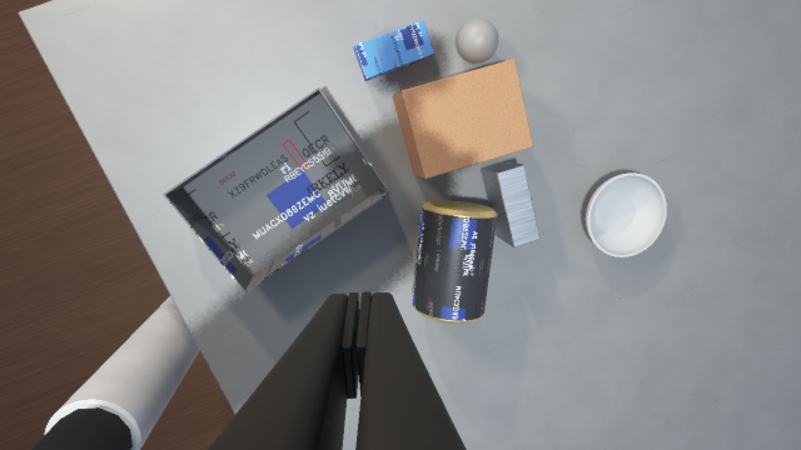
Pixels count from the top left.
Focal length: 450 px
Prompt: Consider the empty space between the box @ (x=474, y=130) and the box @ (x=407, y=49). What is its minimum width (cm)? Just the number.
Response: 2.2

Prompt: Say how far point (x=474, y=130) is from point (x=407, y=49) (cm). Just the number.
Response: 10.2

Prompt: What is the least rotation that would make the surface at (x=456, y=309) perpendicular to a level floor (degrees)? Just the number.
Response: 86

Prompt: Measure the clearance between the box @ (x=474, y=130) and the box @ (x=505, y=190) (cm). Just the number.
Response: 1.6

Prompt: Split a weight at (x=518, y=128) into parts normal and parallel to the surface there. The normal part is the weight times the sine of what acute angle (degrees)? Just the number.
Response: 90

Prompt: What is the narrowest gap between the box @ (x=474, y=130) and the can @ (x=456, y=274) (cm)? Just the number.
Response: 2.8

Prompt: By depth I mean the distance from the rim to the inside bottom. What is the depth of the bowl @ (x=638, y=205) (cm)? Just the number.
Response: 2.2

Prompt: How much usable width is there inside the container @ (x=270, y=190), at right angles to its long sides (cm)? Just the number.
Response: 11.1

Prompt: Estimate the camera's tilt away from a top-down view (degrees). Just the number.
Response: 14

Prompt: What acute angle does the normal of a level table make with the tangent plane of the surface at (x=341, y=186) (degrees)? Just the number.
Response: 90

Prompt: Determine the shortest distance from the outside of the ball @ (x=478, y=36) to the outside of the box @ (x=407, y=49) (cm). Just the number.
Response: 2.4

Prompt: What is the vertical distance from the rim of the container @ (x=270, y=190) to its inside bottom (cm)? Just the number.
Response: 4.1

